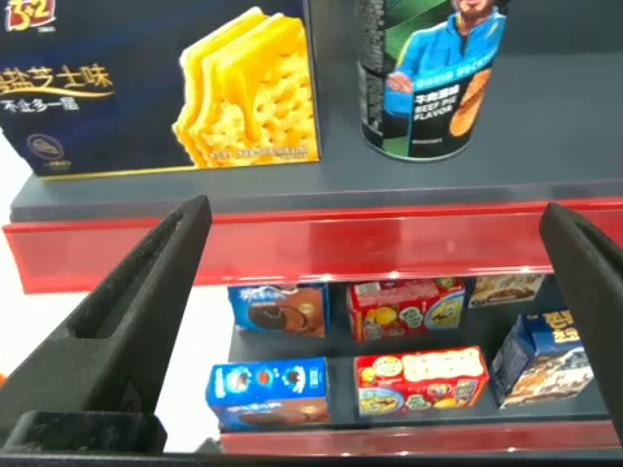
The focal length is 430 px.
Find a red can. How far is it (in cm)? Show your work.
Pixel: (412, 382)
Endpoints: (358, 387), (487, 375)
Apparent size = √((487 − 358)² + (387 − 375)²) = 130 px
Actual size ≈ 15.9 cm
Depth = focal length × actual size / apparent size = 430 × 15.9 / 130 = 52.6 cm
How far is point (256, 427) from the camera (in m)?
0.559
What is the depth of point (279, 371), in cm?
52.7
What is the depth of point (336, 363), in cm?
61.9
